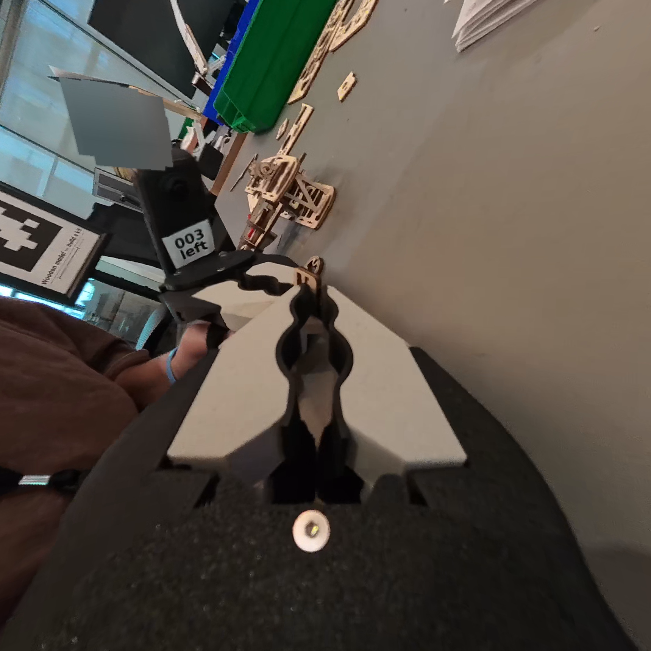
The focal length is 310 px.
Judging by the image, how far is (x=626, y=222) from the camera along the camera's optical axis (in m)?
0.098

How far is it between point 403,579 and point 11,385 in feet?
1.046

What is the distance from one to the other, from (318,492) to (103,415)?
222mm

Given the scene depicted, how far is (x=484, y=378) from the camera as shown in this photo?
115 mm

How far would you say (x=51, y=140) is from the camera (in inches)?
157.88

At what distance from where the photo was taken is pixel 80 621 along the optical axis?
1.59 inches

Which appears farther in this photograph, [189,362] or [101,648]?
[189,362]

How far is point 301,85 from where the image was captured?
1.625ft

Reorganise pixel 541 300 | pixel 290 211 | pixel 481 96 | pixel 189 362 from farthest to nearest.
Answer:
pixel 290 211, pixel 189 362, pixel 481 96, pixel 541 300

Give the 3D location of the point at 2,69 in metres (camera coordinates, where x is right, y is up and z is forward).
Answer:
(-3.874, 3.065, 3.478)

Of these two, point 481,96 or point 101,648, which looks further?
point 481,96

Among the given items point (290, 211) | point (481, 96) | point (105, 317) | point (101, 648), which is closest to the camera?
point (101, 648)

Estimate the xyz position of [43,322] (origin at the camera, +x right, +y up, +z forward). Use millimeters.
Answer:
(-297, 4, 311)

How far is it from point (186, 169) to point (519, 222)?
20.6 cm

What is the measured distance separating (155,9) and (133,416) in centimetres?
419.1

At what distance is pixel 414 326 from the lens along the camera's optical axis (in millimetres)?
148

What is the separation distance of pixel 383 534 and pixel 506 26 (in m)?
0.250

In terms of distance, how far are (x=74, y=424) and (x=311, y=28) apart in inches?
27.22

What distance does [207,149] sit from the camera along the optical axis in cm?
90.1

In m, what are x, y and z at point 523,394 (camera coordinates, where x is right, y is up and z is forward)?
(0.065, -0.023, 0.104)

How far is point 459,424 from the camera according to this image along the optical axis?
7.3 centimetres

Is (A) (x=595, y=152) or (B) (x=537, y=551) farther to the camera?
(A) (x=595, y=152)

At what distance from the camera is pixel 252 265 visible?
232 millimetres
